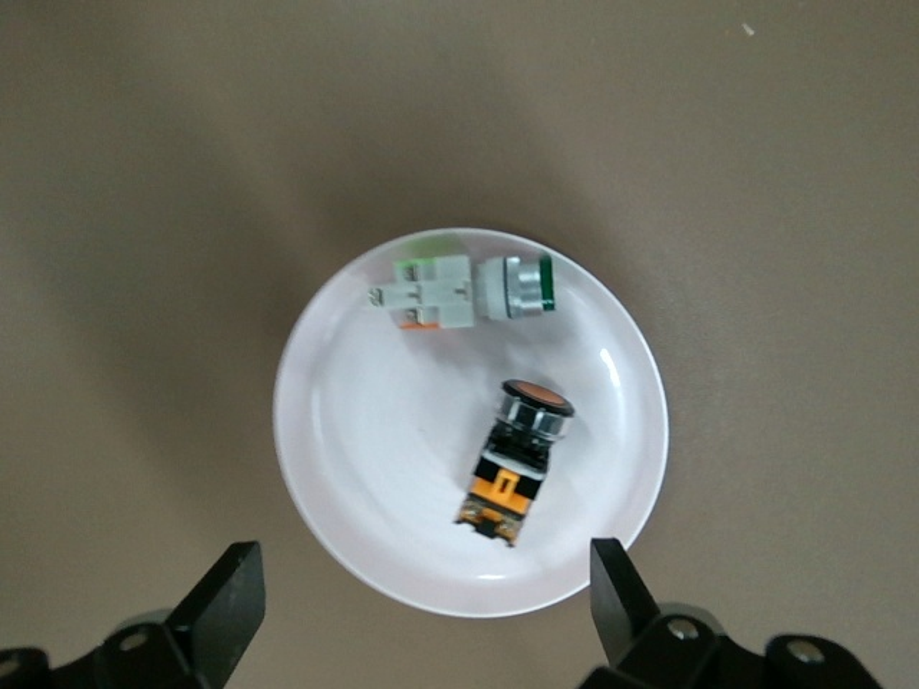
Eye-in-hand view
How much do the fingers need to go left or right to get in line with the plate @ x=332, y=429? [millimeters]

Just about 55 millimeters left.

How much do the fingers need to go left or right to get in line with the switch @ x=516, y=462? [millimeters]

Just about 34 millimeters right.

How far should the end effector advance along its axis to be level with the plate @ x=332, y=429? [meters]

That'd be 0.122 meters.

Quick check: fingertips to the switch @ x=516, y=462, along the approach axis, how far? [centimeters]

Approximately 7.2 centimeters.

